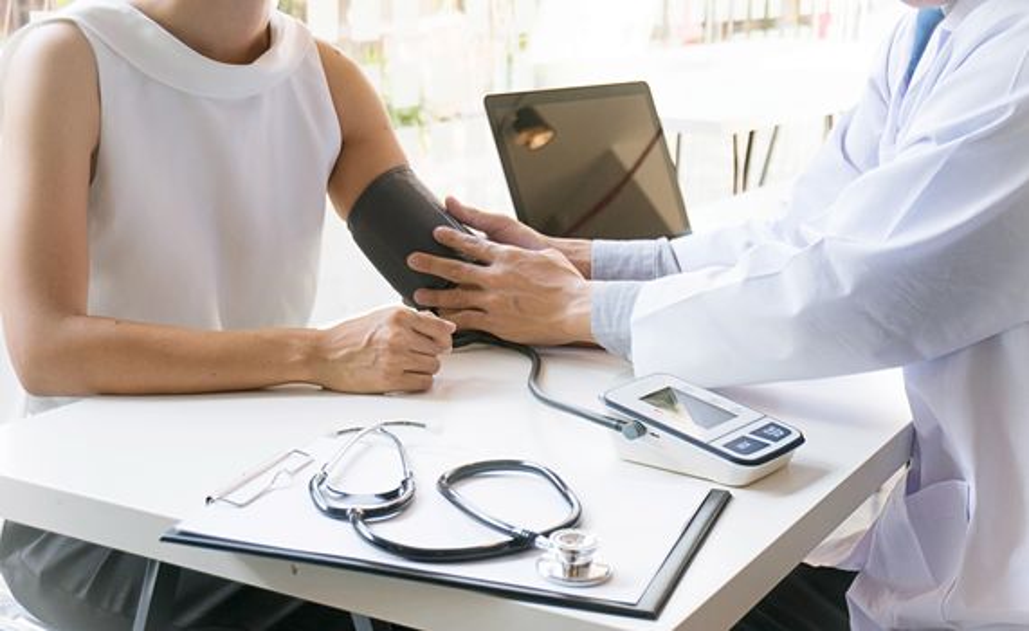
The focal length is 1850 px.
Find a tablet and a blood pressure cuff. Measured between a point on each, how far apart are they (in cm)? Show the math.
Tablet: at (588, 161), depth ≈ 170.4 cm
Blood pressure cuff: at (400, 229), depth ≈ 157.5 cm
Gap in the image plane ≈ 17.9 cm
Depth gap = 170.4 - 157.5 = 12.9 cm
Total distance = sqrt(gap in the image plane^2 + depth gap^2) = sqrt(17.9^2 + 12.9^2) = 22.1 cm
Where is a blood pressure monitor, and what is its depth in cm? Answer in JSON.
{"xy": [700, 431], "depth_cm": 124.6}
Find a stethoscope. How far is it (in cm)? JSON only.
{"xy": [388, 503], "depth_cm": 114.5}
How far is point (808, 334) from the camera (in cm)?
132.4
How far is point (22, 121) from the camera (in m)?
1.446
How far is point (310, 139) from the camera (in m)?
1.684
